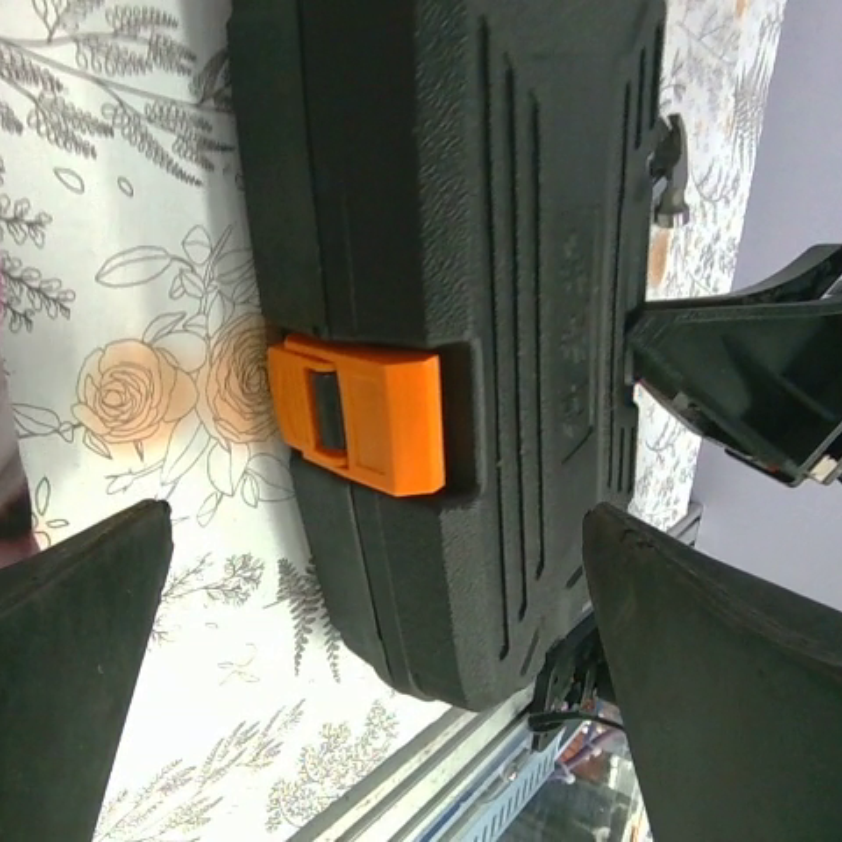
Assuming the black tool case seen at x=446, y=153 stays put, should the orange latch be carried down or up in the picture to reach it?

Up

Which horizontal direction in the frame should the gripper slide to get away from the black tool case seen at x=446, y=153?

Left

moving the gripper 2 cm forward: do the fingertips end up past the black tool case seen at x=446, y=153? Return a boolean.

False

